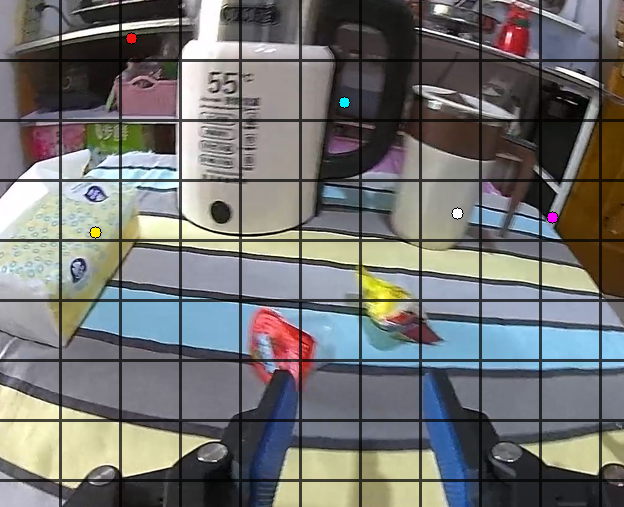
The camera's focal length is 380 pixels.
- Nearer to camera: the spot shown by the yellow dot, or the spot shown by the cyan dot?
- the spot shown by the yellow dot
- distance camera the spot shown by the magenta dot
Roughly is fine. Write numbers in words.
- ninety-six centimetres
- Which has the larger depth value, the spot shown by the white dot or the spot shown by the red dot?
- the spot shown by the red dot
